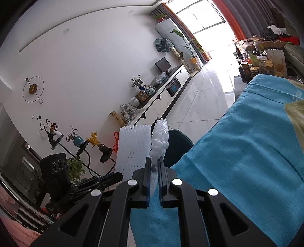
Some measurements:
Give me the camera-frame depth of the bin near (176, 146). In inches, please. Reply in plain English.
Measured from the camera, the bin near (176, 146) is 13.8 inches away.
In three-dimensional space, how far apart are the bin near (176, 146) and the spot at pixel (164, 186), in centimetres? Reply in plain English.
The direct distance between the bin near (176, 146) and the spot at pixel (164, 186) works out to 28.1 centimetres.
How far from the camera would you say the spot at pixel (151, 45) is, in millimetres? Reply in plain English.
The camera is separated from the spot at pixel (151, 45) by 2099 millimetres.
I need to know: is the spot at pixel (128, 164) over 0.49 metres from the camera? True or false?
false
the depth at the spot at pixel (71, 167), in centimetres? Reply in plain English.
Measured from the camera, the spot at pixel (71, 167) is 104.3 centimetres away.
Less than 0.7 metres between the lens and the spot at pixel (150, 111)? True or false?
false
